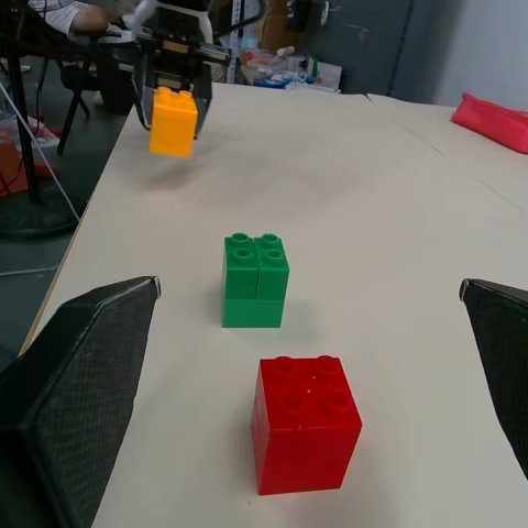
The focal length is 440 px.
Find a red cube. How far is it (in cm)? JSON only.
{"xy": [306, 422], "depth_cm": 13.3}
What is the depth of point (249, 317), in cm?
21.9
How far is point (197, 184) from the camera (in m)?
0.361
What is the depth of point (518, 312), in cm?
7.9
